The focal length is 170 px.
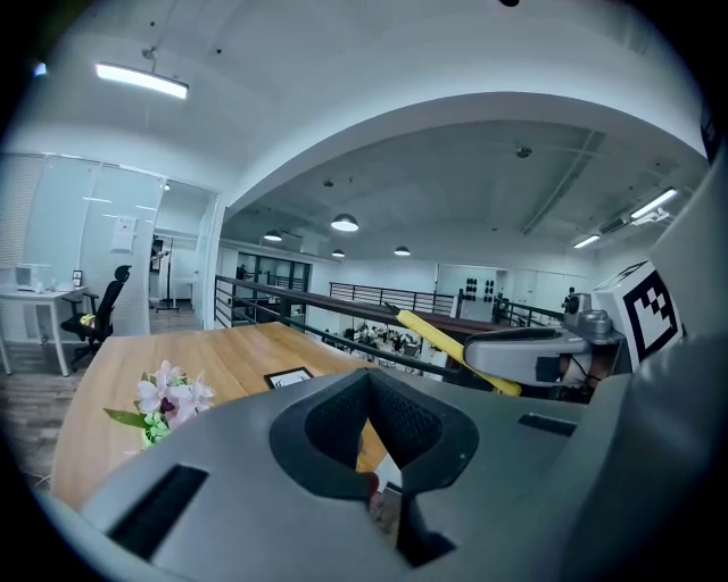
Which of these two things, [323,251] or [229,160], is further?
[323,251]

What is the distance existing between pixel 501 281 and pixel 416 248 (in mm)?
3243

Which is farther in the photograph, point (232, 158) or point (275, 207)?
point (275, 207)

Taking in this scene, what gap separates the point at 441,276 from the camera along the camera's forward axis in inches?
231.42

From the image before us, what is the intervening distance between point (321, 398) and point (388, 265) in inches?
251.47

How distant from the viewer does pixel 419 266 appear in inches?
231.80

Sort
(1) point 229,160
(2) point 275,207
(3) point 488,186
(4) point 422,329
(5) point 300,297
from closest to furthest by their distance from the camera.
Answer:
(4) point 422,329 < (5) point 300,297 < (1) point 229,160 < (3) point 488,186 < (2) point 275,207

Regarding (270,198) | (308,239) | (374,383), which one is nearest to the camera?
(374,383)

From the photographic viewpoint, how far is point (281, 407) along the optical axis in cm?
5.7

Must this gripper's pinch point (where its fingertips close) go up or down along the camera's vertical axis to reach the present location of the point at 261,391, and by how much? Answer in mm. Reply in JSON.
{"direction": "down", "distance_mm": 245}

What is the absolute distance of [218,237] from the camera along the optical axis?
7.379ft

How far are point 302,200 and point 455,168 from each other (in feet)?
12.516

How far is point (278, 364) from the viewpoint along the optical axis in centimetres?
57.7

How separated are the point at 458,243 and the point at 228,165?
19.490 ft

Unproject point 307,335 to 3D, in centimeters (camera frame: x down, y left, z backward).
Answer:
(26.6, 31.1, -91.8)

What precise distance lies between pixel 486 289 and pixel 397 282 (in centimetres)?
322.9

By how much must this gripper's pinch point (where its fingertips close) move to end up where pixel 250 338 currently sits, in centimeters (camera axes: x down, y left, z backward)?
(19.8, 57.3, -64.8)

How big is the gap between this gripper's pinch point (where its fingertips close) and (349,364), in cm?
61.4

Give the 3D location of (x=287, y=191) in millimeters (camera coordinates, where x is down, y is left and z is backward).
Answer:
(-2486, 1942, -3848)

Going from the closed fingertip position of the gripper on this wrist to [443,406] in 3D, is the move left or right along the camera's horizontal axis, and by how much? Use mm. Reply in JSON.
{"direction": "right", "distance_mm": 24}

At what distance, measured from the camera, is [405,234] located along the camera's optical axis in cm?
563.6

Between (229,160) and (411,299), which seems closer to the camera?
(229,160)

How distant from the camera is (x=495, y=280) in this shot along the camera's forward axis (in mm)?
5158

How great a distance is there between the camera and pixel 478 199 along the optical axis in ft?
10.480

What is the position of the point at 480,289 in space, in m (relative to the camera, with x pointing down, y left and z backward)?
(0.030, -4.163, -5.412)

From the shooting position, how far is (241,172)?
222.4 cm

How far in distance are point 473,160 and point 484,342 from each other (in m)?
3.500
